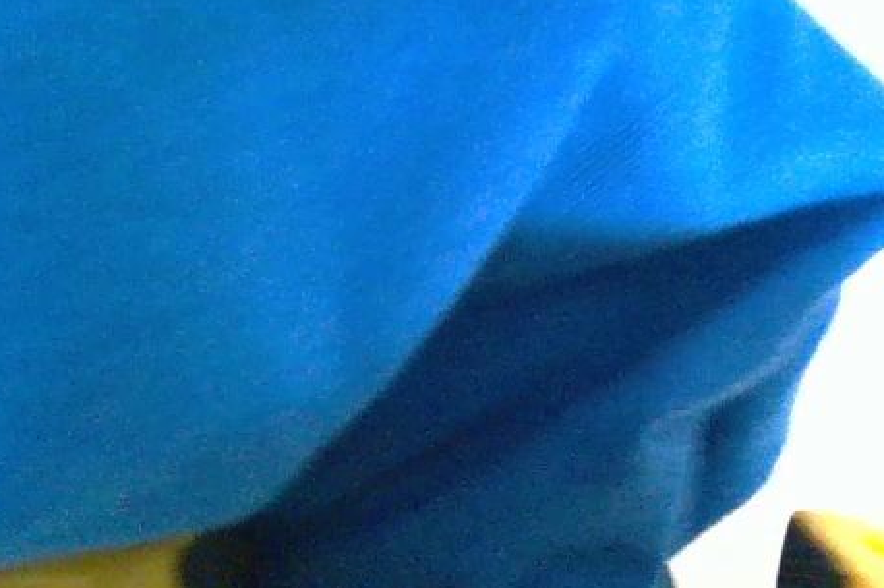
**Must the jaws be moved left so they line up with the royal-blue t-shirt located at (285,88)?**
yes

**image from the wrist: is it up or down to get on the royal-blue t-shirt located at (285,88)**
up

